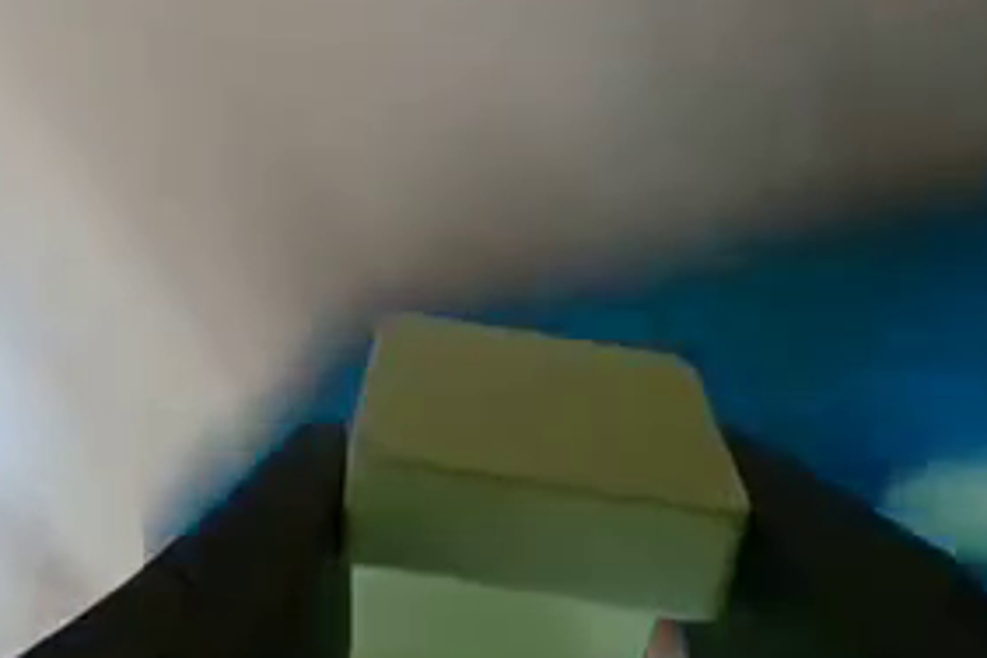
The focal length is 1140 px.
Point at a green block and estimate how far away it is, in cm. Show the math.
Position in the image: (544, 477)
Edge pixels: (356, 431), (742, 499)
Size in the image = sqrt((742 - 356)^2 + (499 - 431)^2) = 392 px
Physical size ≈ 2.9 cm
Depth = focal length * physical size / size in the image = 1140 * 2.9 / 392 = 8.4 cm
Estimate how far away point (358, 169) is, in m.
0.22
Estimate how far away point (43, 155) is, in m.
0.24
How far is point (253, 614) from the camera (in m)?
0.07
